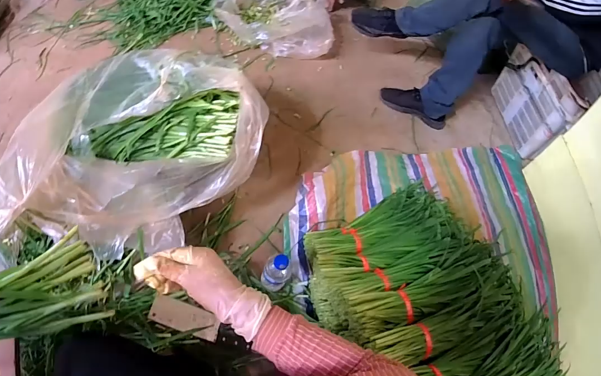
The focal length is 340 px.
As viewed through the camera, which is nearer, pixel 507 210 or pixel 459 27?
pixel 459 27

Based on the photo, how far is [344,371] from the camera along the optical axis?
354mm

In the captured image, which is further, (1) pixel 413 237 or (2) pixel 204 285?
(1) pixel 413 237

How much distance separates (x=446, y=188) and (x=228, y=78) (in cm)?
83.2

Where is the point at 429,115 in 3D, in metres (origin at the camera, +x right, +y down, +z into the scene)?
(0.496, -0.264, 1.215)

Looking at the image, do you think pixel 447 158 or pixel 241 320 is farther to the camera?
pixel 447 158

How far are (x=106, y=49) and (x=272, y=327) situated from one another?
1352mm

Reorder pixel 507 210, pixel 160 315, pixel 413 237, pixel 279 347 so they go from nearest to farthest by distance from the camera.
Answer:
1. pixel 279 347
2. pixel 160 315
3. pixel 413 237
4. pixel 507 210

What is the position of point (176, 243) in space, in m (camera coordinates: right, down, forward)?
(-0.272, 0.125, 0.714)

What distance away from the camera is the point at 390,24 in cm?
112.4

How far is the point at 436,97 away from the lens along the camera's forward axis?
45.75 inches

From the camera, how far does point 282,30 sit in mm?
1219

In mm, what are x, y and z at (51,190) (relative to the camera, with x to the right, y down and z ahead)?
(-554, 10, 620)

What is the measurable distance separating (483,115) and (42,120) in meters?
1.649

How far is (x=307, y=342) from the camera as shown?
0.369m

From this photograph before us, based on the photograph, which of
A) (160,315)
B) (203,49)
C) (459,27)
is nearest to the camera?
(160,315)

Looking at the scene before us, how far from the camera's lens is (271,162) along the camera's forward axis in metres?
1.069

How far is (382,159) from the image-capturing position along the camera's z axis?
3.669 feet

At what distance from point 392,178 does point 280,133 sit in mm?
401

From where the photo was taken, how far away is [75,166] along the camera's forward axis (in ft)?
2.326

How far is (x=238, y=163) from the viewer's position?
2.386 feet

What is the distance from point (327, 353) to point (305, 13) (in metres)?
1.249

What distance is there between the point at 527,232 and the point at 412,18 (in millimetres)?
898
